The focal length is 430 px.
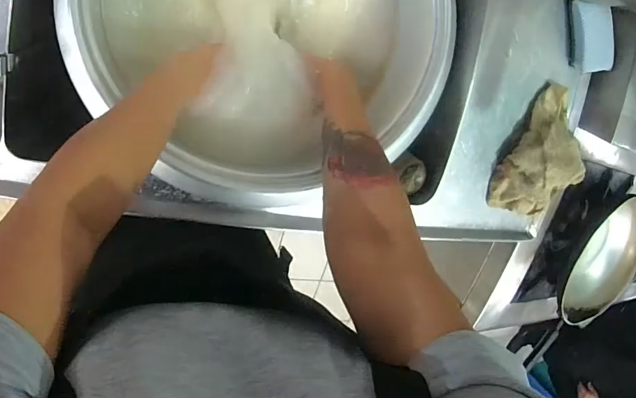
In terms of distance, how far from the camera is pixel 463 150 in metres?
0.534

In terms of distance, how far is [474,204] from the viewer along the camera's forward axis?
0.593 meters

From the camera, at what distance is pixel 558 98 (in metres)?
0.537

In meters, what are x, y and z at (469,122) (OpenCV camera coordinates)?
(0.197, -0.090, 0.520)

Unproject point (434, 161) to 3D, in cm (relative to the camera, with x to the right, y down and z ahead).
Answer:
(15.3, -4.5, 54.8)

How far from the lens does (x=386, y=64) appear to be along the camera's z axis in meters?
0.564

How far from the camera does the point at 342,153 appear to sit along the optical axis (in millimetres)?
404

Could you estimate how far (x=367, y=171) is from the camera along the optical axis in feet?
1.267

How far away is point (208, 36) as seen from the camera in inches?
19.23

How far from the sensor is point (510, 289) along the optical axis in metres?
0.774

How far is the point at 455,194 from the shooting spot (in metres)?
0.577
